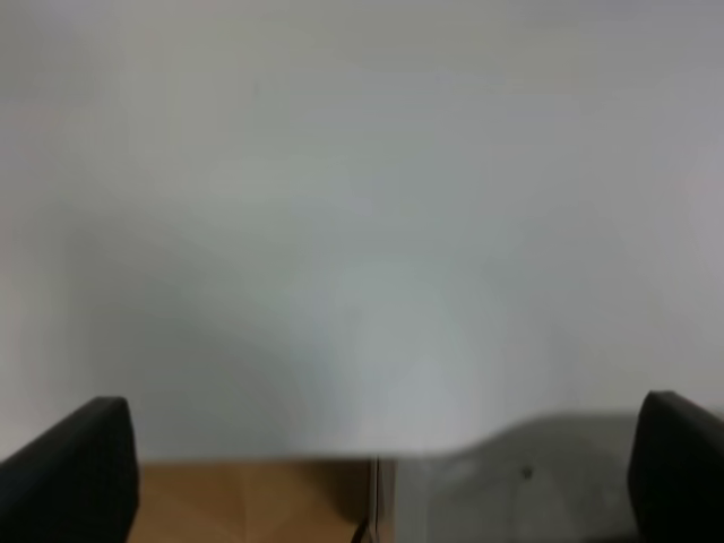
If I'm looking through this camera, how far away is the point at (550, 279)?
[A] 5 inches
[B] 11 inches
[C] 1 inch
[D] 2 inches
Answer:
B
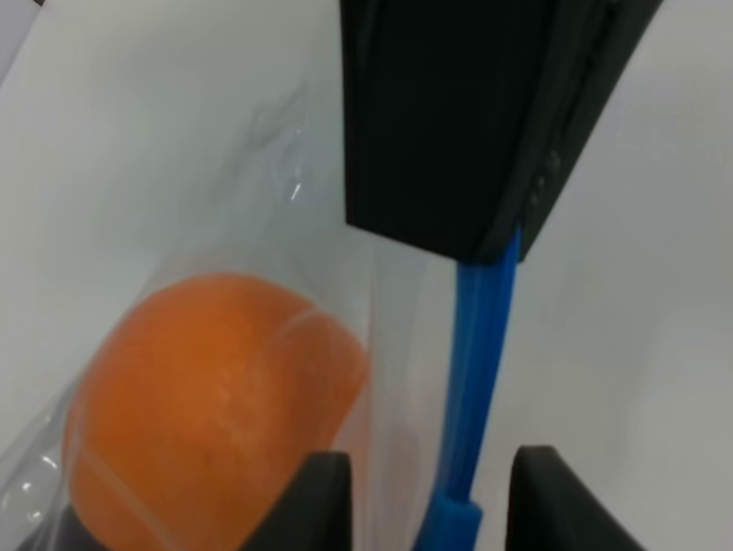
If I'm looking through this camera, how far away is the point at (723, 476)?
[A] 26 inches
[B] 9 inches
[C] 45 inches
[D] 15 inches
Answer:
B
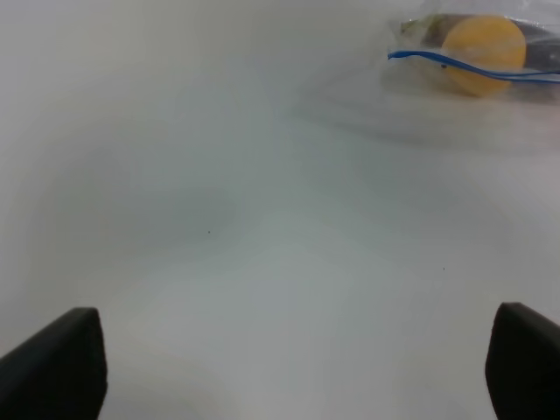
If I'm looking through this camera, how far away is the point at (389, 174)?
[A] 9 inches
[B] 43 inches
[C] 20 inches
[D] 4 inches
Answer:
C
